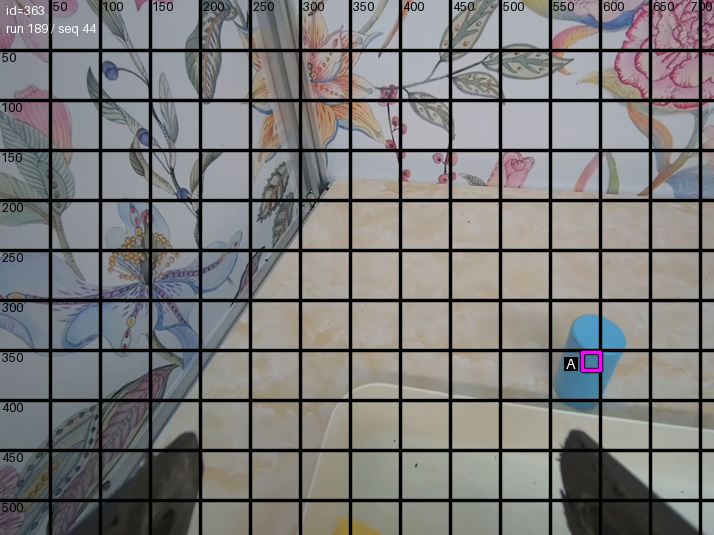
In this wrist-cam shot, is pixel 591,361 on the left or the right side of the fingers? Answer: Right
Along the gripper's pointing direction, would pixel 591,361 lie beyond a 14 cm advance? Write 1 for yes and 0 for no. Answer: 0
